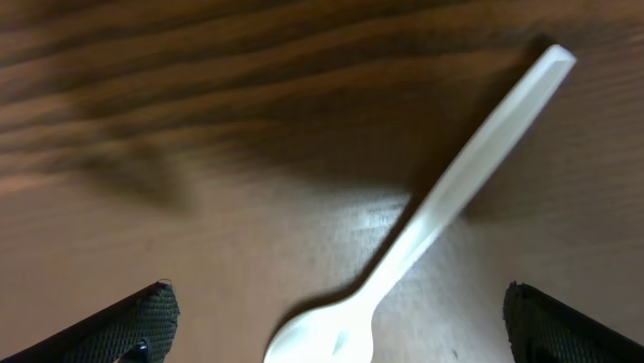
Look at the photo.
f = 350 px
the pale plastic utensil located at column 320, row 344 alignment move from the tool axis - left by 0.2 inches, down by 1.9 inches
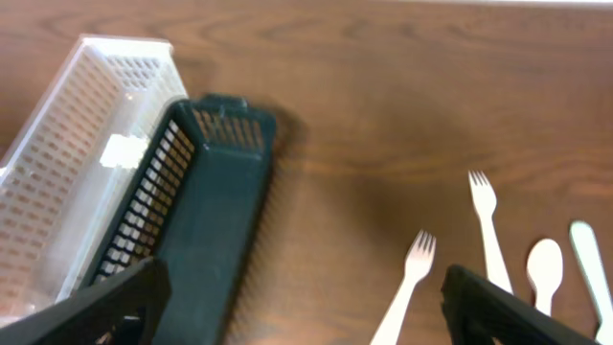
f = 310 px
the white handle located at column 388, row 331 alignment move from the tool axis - right by 3.4 inches, down by 8.3 inches
